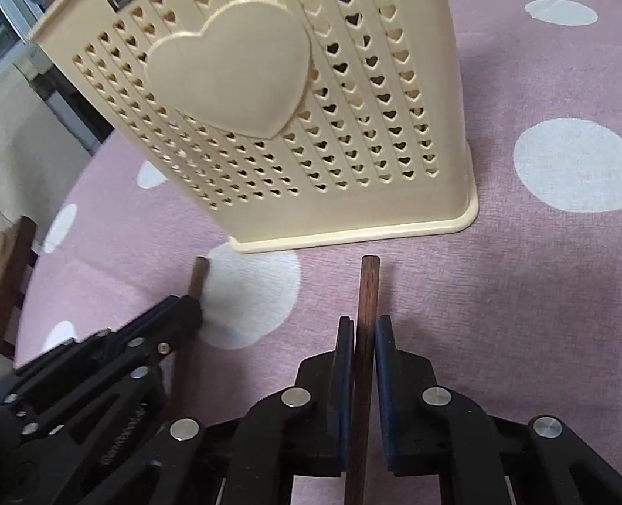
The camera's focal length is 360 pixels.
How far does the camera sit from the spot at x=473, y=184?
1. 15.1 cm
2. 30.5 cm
1

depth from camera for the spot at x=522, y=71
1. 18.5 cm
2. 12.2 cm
1

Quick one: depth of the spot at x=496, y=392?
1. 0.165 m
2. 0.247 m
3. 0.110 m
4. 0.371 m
3

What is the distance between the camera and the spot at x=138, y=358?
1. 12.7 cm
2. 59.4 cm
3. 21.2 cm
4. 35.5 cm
1

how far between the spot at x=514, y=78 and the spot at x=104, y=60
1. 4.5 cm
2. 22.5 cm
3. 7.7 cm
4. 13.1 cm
2

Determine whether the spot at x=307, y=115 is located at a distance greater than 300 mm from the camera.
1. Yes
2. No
2

